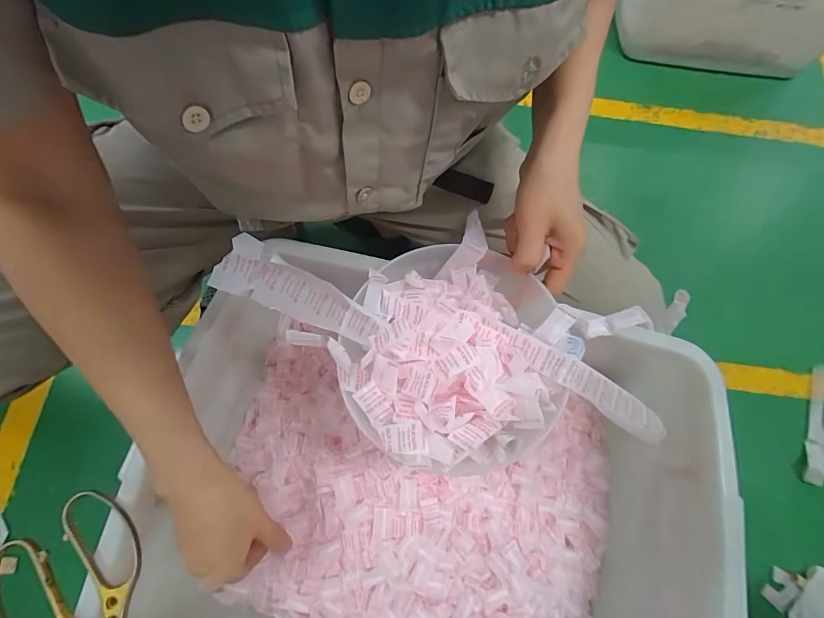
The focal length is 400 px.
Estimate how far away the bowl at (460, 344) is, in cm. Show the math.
Endpoints: (370, 271), (541, 444)
True span ≈ 19.9 cm
Span in the image = √((541 - 370)² + (444 - 271)²) = 243 px
Depth = focal length · true span / span in the image = 400 · 19.9 / 243 = 32.8 cm
